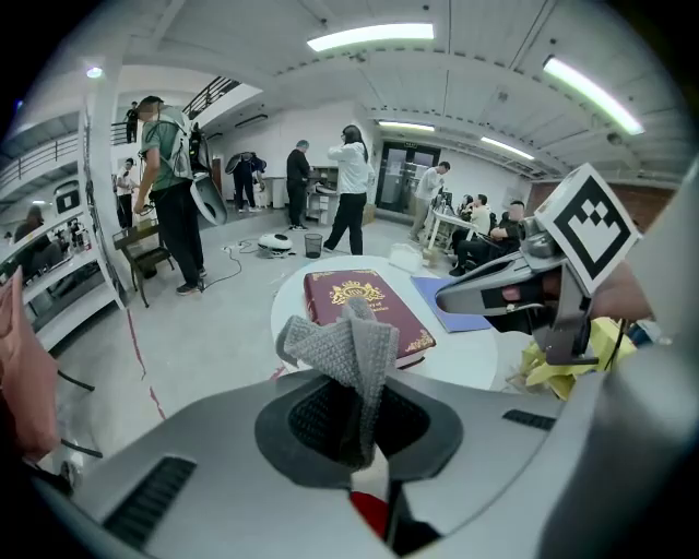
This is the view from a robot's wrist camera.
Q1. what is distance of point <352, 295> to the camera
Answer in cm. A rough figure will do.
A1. Approximately 29 cm.

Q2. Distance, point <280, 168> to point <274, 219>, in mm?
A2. Approximately 1426 mm.

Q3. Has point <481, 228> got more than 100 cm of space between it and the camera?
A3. Yes.

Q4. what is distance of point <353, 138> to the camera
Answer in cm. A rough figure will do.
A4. Approximately 142 cm.

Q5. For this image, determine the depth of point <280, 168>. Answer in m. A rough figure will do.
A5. Approximately 3.22 m.

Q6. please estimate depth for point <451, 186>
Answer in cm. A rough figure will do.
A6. Approximately 382 cm.

